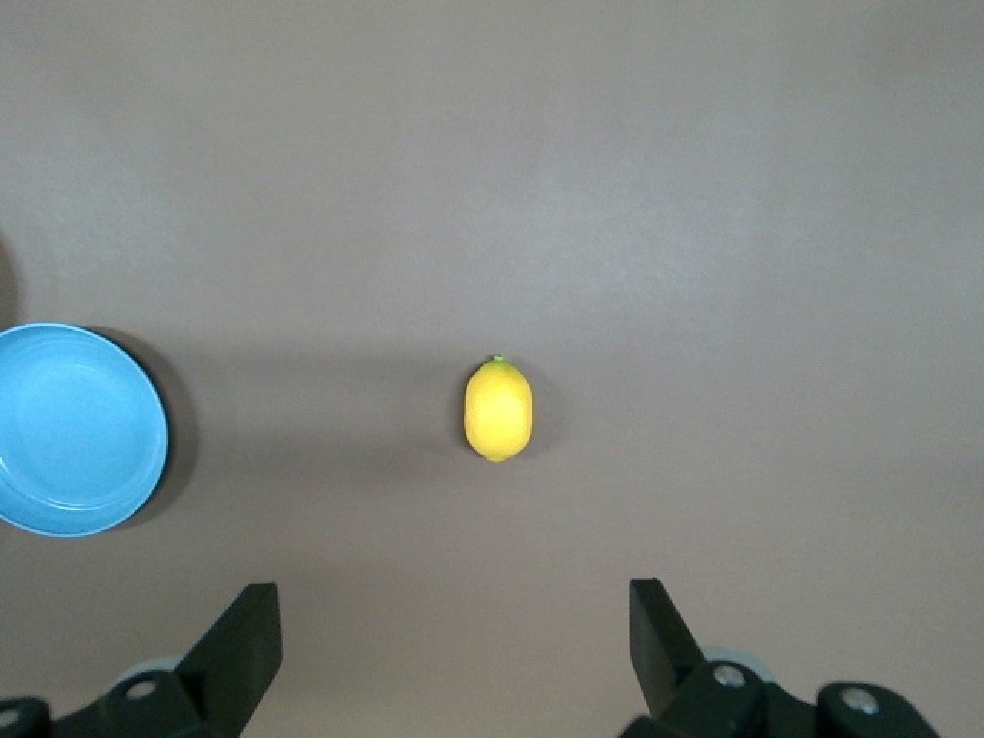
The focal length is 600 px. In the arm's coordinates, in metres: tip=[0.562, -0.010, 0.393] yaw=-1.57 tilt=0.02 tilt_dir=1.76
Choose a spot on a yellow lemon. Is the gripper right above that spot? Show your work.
Yellow lemon: pixel (498, 408)
Spot straight below the gripper: (485, 394)
Gap right in the picture ≈ 0.011 m
Gap up in the picture ≈ -0.011 m
Picture right, in the arm's axes = (cos(yaw), sin(yaw)) = (cos(-1.57), sin(-1.57)) = (0.001, -1.000)
Picture up, in the arm's axes = (-sin(yaw), cos(yaw)) = (1.000, 0.001)
Move = gap right * picture right + gap up * picture up = 0.011 * (0.001, -1.000) + (-0.011) * (1.000, 0.001) = (-0.011, -0.011) m
New position = tip + move = (0.562, -0.010) + (-0.011, -0.011) = (0.551, -0.021) m
Distance to move = sqrt((-0.011)^2 + (-0.011)^2) = 0.016 m
Lined up (within 0.02 m)? 0.016 < 0.02, so yes
